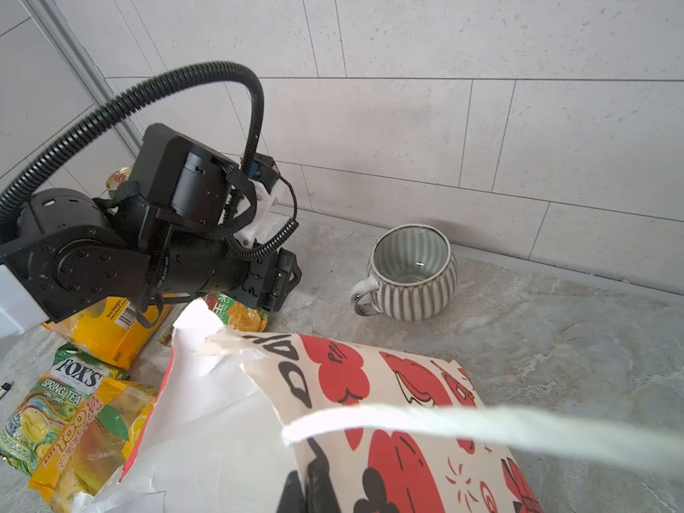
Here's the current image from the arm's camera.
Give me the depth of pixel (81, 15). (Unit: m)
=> approximately 0.527 m
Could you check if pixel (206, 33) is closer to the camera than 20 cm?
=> no
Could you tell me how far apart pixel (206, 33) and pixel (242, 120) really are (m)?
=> approximately 0.112 m
